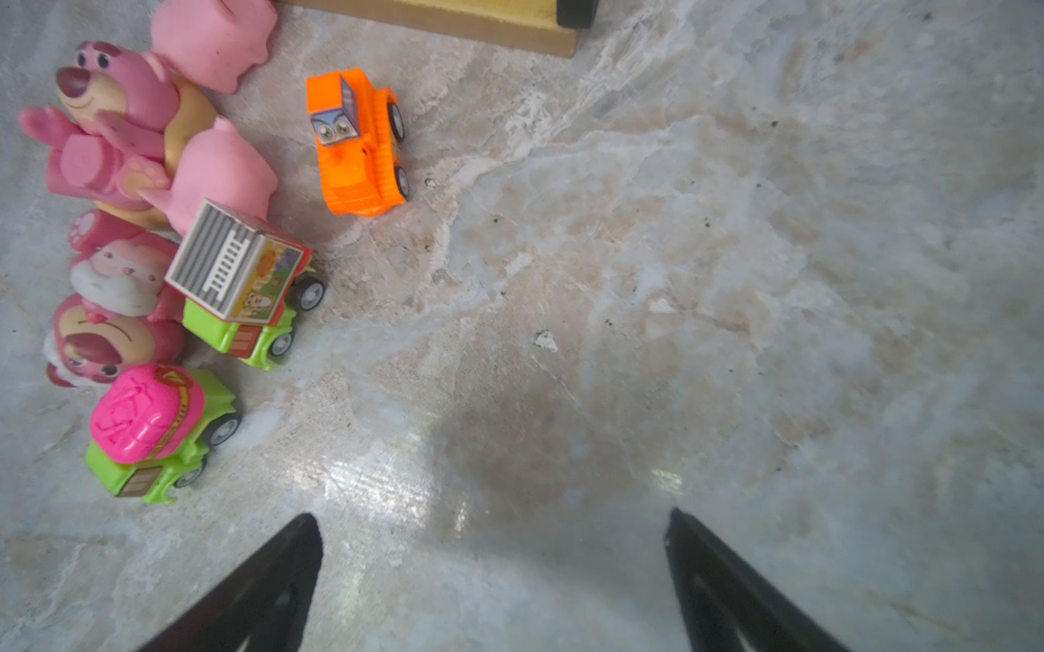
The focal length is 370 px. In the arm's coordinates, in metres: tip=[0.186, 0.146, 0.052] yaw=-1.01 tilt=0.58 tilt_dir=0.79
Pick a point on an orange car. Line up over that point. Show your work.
Orange car: at (356, 118)
Where the gripper would land: (508, 481)
Error right in the picture ~ -0.047 m
Error up in the picture ~ 0.119 m
Picture right, in the arm's axes = (cos(yaw), sin(yaw)) = (cos(-1.01), sin(-1.01)) = (0.532, -0.847)
Picture up, in the arm's axes = (-sin(yaw), cos(yaw)) = (0.847, 0.532)
Move = error right * picture right + error up * picture up = -0.047 * (0.532, -0.847) + 0.119 * (0.847, 0.532) = (0.076, 0.103) m
Target = tip + move = (0.186, 0.146) + (0.076, 0.103) = (0.262, 0.249) m
Distance to move = sqrt(0.076**2 + 0.103**2) = 0.128 m
Lined up to begin with (within 0.02 m)? 0.128 >= 0.02, so no
